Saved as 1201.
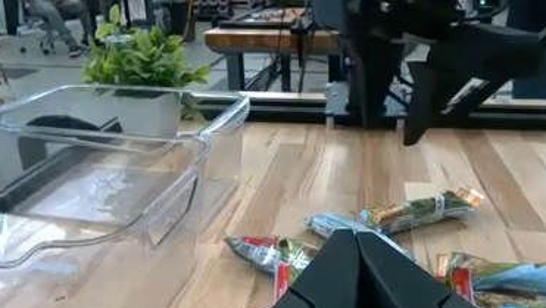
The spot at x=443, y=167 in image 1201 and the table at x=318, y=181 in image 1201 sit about 164 mm from each other.
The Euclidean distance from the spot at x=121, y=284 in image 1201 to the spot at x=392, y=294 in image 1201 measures 355 mm.
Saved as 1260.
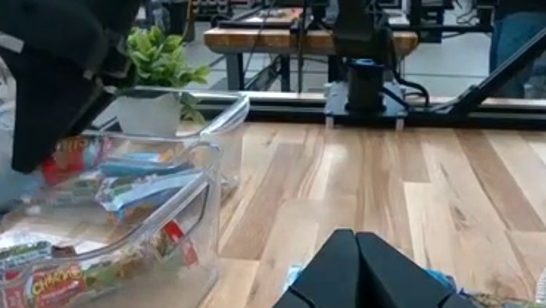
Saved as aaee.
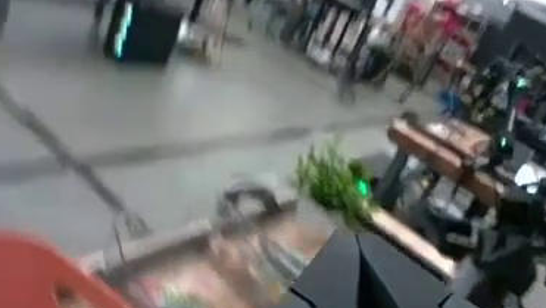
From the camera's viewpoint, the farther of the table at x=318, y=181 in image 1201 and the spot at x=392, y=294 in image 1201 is the table at x=318, y=181 in image 1201.
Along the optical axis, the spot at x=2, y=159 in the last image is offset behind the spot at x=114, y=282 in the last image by 1560 mm.
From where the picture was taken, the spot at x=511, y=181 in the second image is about 538 mm away.
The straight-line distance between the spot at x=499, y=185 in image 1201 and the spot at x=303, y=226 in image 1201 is 245 mm.
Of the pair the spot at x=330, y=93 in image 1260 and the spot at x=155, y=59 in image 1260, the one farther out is the spot at x=330, y=93 in image 1260.
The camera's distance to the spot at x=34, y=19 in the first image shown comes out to 4520 mm.
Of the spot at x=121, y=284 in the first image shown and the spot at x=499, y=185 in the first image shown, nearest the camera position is the spot at x=121, y=284 in the first image shown.
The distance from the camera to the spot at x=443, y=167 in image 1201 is 584 mm.
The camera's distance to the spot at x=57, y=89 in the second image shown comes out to 306 mm.
